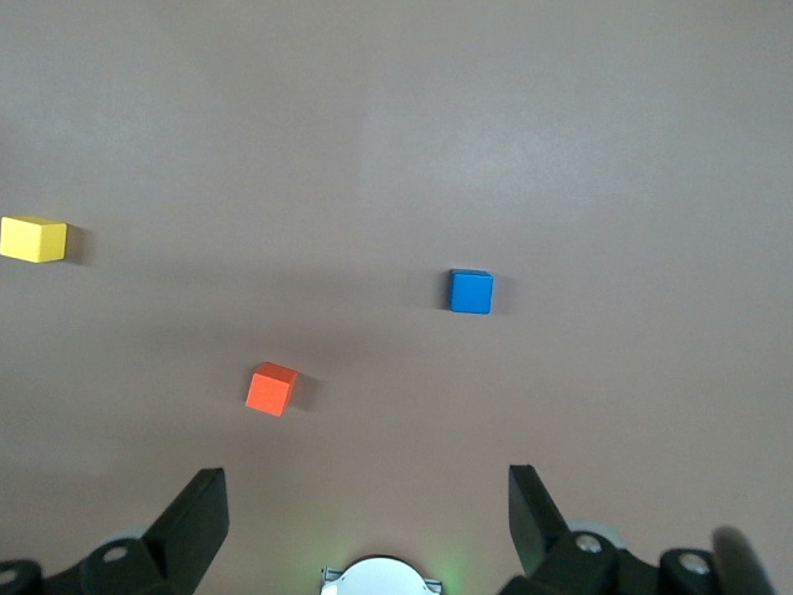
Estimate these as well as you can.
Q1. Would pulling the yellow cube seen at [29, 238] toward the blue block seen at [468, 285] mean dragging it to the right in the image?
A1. Yes

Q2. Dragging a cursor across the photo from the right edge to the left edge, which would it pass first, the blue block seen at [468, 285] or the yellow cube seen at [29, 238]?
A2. The blue block

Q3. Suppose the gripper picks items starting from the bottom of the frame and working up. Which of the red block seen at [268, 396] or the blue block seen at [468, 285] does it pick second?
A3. The blue block

